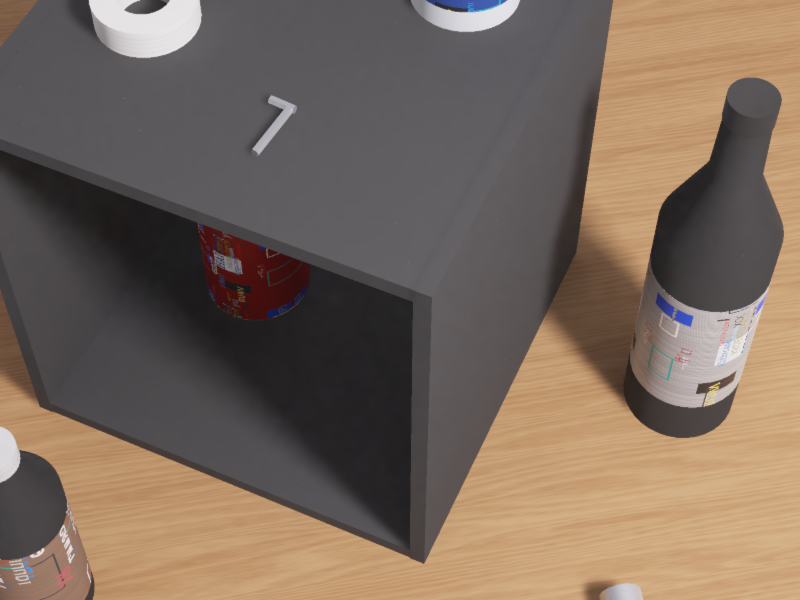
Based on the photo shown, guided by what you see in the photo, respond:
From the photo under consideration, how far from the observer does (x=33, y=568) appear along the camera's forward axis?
38.05 inches

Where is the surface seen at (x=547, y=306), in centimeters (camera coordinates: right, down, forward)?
(10.6, 0.5, 117.9)

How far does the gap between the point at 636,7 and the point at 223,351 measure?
47.3 cm

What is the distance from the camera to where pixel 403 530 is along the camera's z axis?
1.073m

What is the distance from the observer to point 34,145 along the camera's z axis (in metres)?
0.885

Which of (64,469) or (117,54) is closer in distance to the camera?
(117,54)

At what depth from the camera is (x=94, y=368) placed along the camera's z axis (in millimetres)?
1145

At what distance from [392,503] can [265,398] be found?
119mm

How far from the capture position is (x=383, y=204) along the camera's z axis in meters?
0.862

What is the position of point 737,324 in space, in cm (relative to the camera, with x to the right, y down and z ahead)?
(20.9, 1.5, 101.9)

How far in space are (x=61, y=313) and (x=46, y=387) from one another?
2.17 inches

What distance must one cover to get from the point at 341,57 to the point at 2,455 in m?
0.290

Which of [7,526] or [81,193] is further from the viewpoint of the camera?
[81,193]

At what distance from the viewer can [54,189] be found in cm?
102.5

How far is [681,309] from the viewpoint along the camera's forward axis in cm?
101.1

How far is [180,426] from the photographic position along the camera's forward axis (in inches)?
44.02

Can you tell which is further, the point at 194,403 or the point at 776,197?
the point at 776,197

